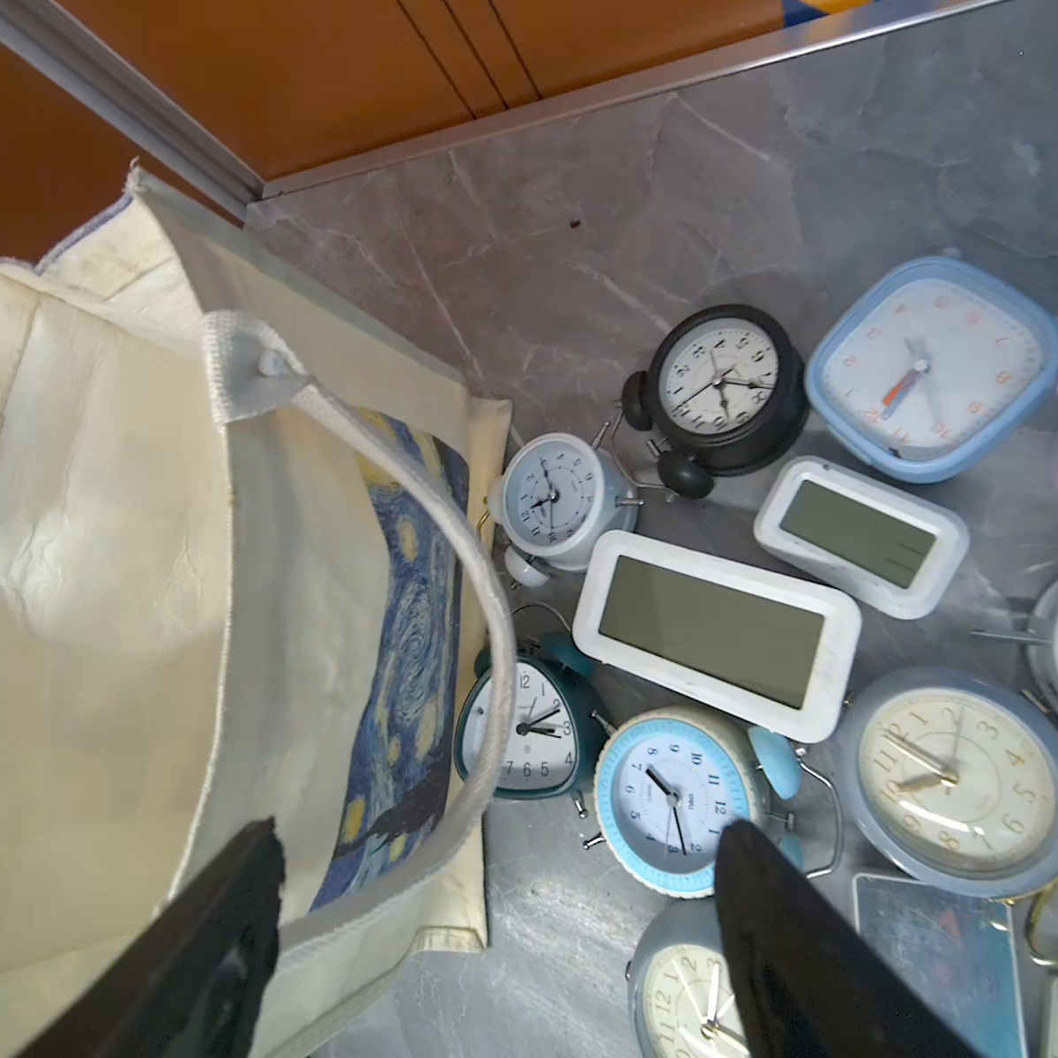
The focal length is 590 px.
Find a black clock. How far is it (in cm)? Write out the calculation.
Location: (718, 391)
Opposite edges: (675, 327), (760, 467)
Apparent size = √((760 - 675)² + (467 - 327)²) = 164 px
Actual size ≈ 9.2 cm
Distance = focal length · actual size / apparent size = 590 · 9.2 / 164 = 33.1 cm
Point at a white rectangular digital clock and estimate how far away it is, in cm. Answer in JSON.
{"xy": [741, 637], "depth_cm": 30.5}
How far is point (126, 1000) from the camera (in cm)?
6.2
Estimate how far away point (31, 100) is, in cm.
58.0
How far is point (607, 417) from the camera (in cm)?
42.3
